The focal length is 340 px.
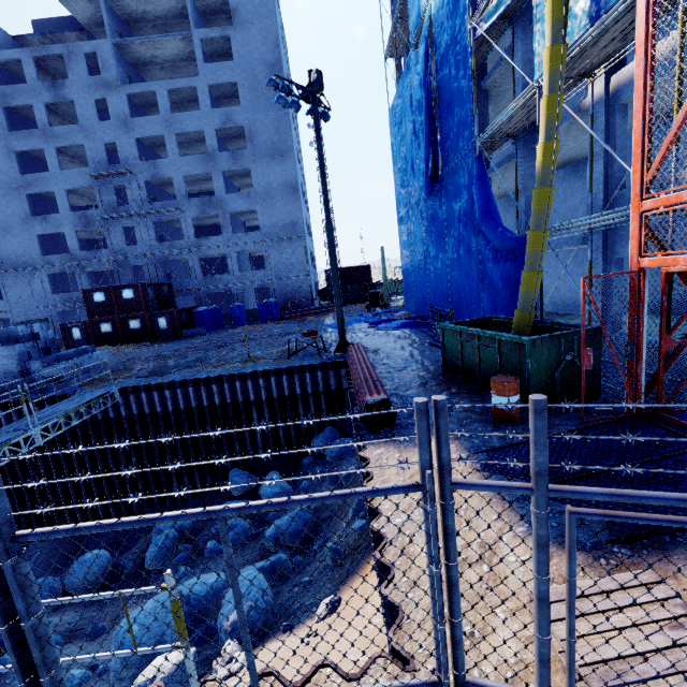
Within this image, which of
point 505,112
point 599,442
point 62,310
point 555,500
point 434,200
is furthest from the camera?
point 62,310

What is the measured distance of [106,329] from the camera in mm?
29641

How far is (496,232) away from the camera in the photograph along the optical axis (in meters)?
11.6

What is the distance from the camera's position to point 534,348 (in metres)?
7.10

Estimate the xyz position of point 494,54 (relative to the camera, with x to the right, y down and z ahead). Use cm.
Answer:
(904, -1733, 2058)

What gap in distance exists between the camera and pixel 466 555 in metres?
4.02

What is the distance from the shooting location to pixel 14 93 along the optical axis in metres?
33.3

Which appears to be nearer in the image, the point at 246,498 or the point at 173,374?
the point at 246,498

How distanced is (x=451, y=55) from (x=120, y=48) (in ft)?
121

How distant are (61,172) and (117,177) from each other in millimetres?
5609

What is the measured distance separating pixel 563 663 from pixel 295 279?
36523 millimetres

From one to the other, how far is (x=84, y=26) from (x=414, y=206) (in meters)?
41.4

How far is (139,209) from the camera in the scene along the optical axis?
35500mm

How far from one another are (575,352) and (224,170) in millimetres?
37230

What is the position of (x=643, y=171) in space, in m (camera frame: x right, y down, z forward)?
(4.78, -2.74, 5.47)

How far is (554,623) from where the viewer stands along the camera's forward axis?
2.81 meters

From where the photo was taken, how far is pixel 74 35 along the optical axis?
120 ft

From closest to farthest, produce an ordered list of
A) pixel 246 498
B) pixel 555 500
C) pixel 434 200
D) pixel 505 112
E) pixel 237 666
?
pixel 555 500, pixel 237 666, pixel 505 112, pixel 246 498, pixel 434 200

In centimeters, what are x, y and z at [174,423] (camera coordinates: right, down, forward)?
(-730, 345, 1483)

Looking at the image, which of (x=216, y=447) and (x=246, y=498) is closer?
(x=246, y=498)

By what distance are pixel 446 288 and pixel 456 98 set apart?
857 cm

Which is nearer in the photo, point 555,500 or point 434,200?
point 555,500

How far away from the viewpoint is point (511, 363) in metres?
7.77
